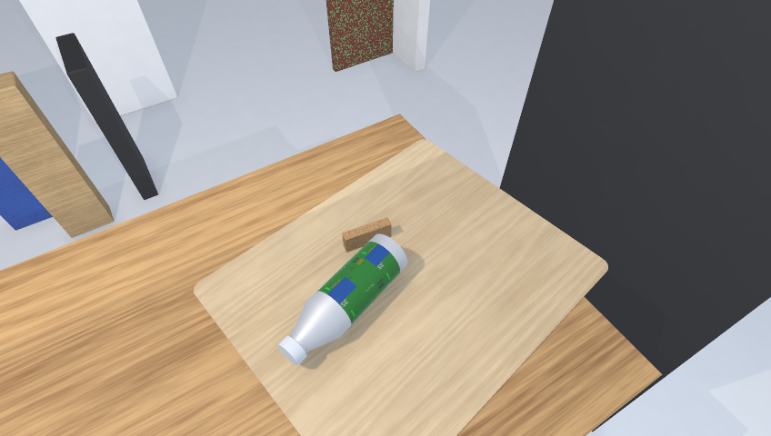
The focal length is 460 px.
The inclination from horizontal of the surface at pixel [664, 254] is 90°.
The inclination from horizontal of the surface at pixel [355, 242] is 89°.
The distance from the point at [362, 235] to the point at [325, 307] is 12.5 centimeters.
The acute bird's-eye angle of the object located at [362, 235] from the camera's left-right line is 24°.
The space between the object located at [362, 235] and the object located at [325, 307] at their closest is 1.3 centimeters.
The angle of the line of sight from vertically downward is 39°.
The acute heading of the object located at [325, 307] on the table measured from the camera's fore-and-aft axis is 39°.
